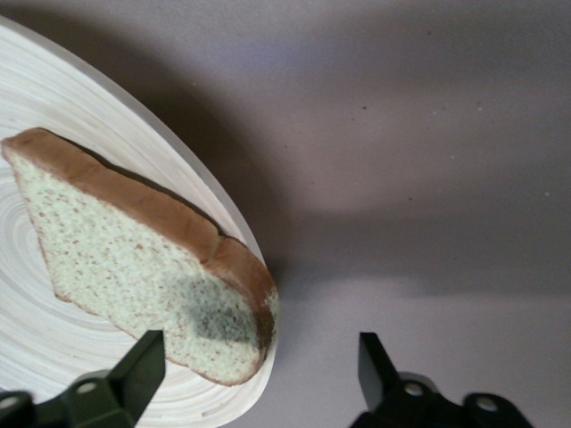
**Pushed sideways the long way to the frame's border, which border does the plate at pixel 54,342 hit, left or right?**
Right

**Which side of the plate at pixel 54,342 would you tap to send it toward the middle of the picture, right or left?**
Left

